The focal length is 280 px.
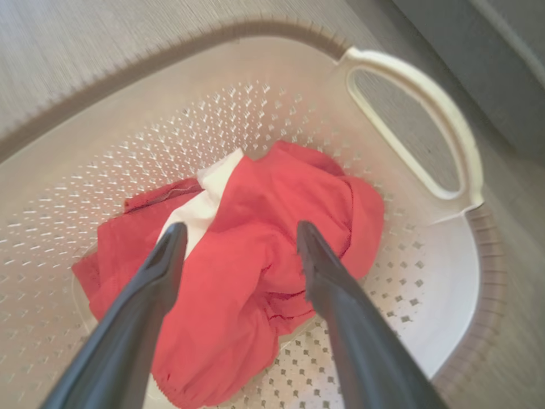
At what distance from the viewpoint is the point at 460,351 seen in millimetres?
151

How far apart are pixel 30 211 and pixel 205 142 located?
124mm

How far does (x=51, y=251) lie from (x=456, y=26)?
0.395 meters

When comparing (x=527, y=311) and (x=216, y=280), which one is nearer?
(x=216, y=280)

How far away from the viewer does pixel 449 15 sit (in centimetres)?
25.6

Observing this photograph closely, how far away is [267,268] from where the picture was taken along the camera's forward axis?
0.191 m

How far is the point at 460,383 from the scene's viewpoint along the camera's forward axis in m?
0.142

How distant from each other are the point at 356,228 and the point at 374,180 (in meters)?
0.036

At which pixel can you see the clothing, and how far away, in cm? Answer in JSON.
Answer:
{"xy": [242, 249], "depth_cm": 18.7}

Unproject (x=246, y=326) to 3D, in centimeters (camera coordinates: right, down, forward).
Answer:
(-1.9, 8.6, 19.6)

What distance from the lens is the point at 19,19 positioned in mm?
303

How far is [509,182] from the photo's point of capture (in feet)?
1.179

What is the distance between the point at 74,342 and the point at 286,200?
0.214m

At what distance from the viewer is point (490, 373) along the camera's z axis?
12.03 inches

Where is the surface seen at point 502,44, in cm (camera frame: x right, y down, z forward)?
(19.2, -13.4, 23.3)

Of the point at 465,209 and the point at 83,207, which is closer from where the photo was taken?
the point at 465,209

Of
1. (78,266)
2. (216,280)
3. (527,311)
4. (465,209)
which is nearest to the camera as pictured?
(465,209)

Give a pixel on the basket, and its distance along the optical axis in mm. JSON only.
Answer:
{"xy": [434, 296], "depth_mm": 180}

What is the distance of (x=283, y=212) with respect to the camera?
0.186 metres
